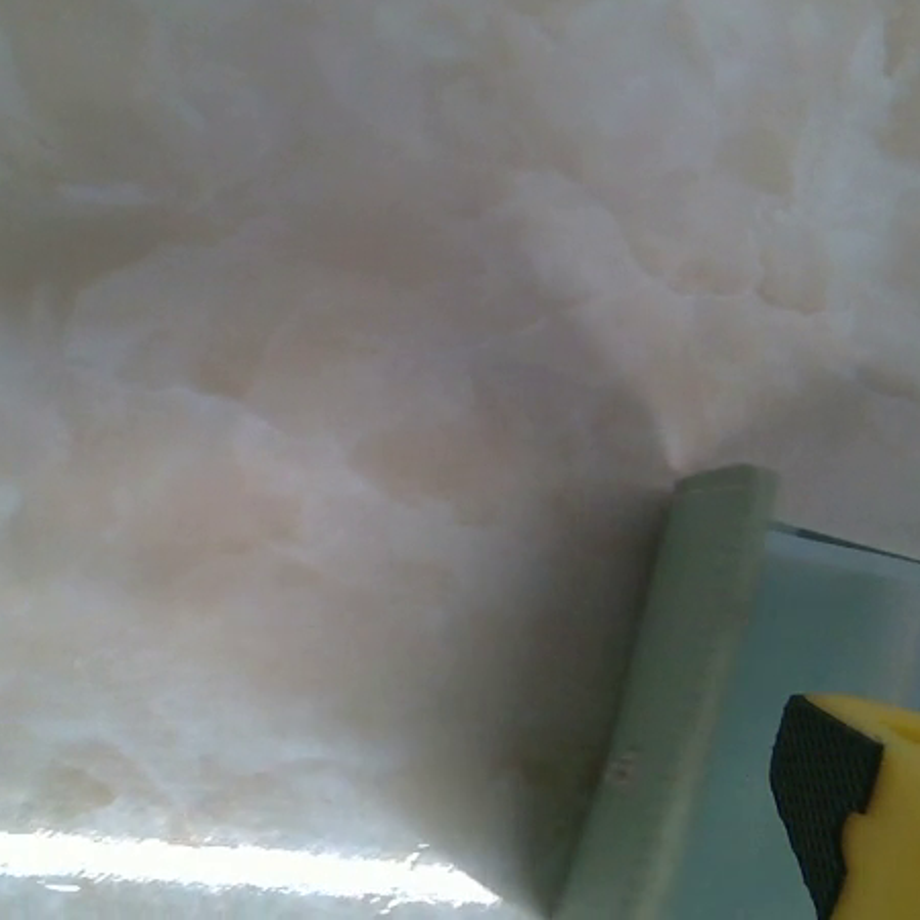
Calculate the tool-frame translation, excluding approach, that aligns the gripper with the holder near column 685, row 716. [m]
0.061 to the right / 0.048 down
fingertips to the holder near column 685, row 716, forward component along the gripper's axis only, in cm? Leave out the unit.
5.0
